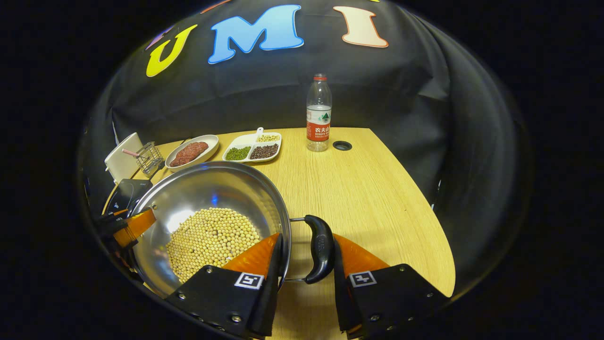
<question>For my lab report, what is the width of the bottle?</question>
<answer>2.2 inches</answer>
<question>Camera-to-bottle range?</question>
<answer>11.8 inches</answer>
<question>What distance separates the pot from the camera?</question>
<answer>9.1 inches</answer>
<question>Calculate the distance from the pot at pixel (217, 184) to the bottle at pixel (319, 93).</question>
<answer>11.9 inches</answer>
